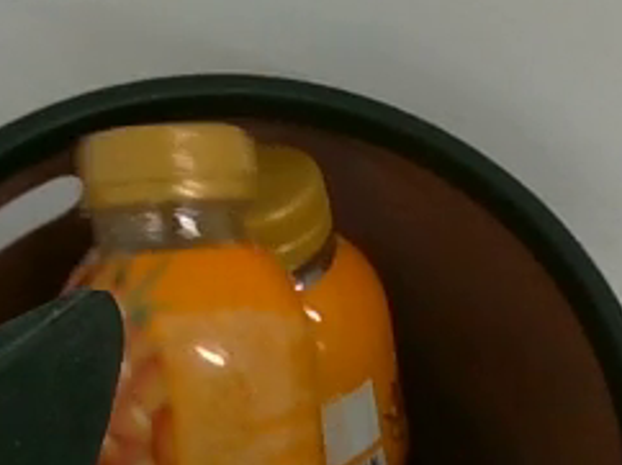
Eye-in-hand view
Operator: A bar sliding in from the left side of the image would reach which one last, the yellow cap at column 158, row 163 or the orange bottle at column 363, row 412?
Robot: the orange bottle
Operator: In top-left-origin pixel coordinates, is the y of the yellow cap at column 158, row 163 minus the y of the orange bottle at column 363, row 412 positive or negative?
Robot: negative
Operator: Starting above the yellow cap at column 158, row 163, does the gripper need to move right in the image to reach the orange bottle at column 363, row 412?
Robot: yes
